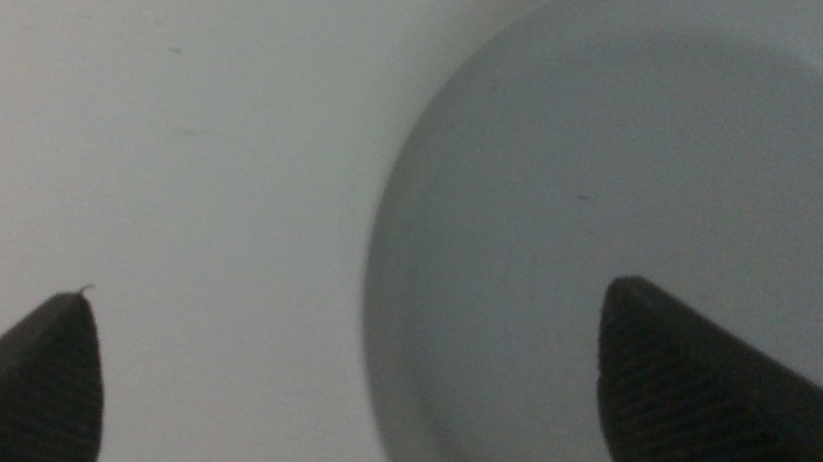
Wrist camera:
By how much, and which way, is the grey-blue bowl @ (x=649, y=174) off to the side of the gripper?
Something like 3.5 inches to the right.
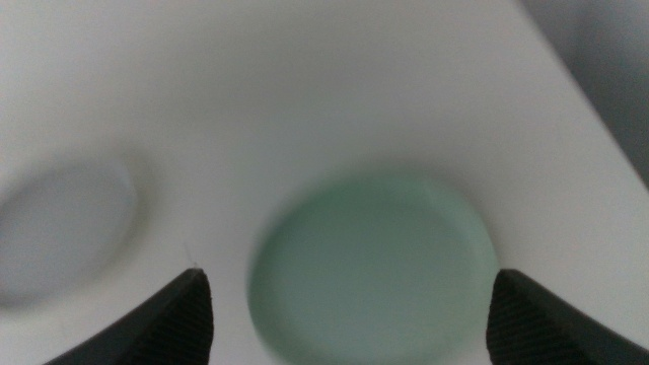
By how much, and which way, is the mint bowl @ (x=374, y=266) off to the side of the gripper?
Something like 1.3 inches to the right.
